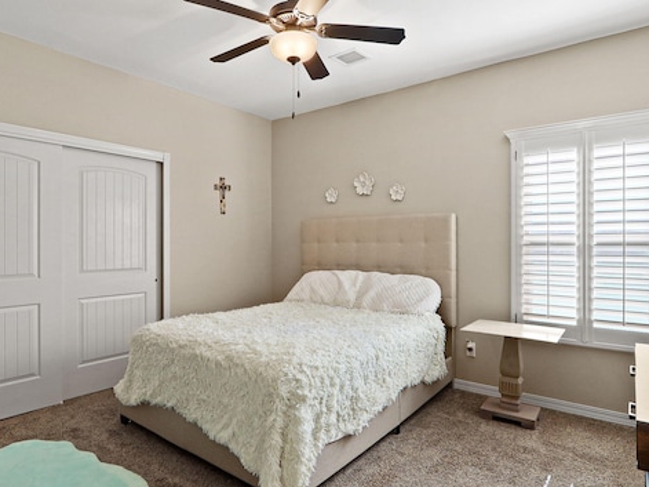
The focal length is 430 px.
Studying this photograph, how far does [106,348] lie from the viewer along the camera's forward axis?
3.64 meters

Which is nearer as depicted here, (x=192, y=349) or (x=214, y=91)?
(x=192, y=349)

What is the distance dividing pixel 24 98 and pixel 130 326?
78.9 inches

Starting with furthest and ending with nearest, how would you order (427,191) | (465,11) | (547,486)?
(427,191), (465,11), (547,486)

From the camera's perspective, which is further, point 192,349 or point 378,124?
point 378,124

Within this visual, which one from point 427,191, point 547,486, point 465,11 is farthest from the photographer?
point 427,191

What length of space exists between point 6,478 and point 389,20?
11.5 ft

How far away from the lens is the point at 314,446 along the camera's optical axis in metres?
2.06

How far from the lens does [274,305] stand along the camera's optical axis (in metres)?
3.88

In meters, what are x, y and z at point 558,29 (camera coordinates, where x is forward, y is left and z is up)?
(3.00, -1.62, 1.48)

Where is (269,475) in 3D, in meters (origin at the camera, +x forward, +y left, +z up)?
(1.93, 0.25, -1.04)

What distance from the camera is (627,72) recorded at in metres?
3.03

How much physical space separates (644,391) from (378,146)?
10.4 feet

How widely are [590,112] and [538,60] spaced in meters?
0.59

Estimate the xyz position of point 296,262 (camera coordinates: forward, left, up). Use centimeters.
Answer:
(494, 32, -22)

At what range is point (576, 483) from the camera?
234 cm

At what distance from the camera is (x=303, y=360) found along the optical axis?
7.09 feet

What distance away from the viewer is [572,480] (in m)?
2.36

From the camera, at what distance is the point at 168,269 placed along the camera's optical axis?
13.2ft

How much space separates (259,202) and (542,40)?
124 inches

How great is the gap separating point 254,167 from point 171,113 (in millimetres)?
1170

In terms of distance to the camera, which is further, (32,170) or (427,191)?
(427,191)

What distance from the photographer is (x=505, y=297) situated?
11.6ft
